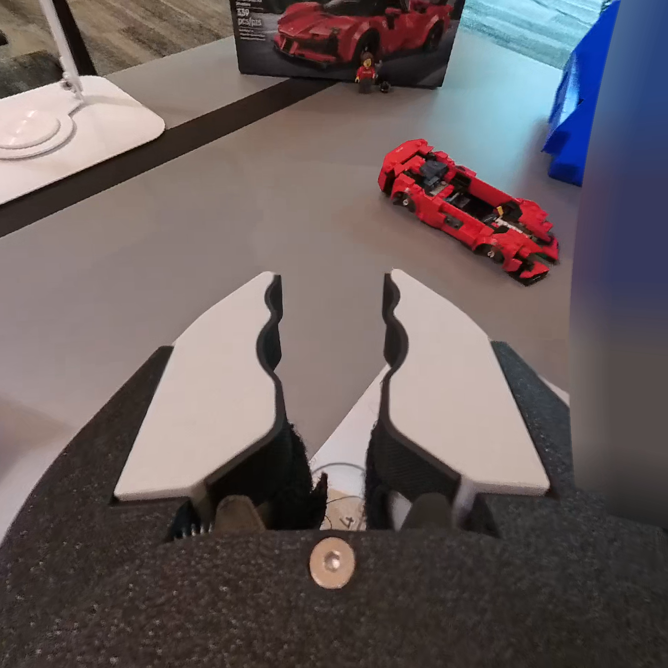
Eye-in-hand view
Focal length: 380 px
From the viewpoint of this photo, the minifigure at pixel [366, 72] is 425 mm away.
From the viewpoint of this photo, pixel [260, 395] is 81 mm away.
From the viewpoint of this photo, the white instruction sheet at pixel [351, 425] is 240 mm away.
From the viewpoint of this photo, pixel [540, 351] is 276 mm away.
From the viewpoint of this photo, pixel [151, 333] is 263 mm away.
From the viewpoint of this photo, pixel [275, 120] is 405 mm away.
